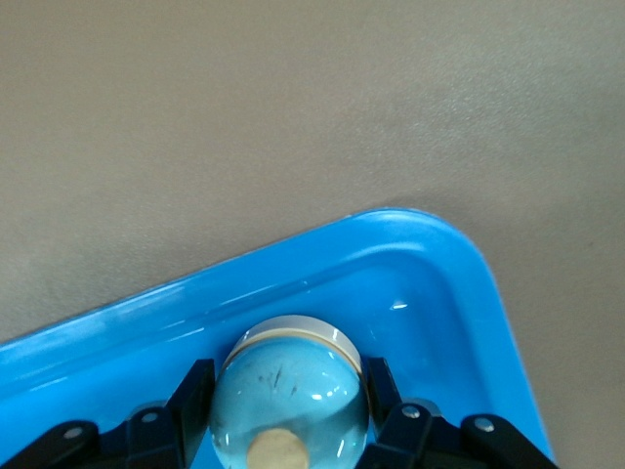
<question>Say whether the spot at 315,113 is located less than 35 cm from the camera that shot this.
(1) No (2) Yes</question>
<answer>2</answer>
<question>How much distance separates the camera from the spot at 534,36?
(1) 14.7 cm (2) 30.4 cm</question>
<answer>1</answer>
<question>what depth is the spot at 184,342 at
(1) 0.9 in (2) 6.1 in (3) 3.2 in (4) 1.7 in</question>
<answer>2</answer>
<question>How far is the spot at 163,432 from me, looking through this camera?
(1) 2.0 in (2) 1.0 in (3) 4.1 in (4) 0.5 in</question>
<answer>3</answer>
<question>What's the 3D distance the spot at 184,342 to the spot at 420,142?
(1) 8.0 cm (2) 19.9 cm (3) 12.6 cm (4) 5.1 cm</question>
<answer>3</answer>
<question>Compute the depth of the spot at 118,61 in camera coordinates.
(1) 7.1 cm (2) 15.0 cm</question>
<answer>2</answer>
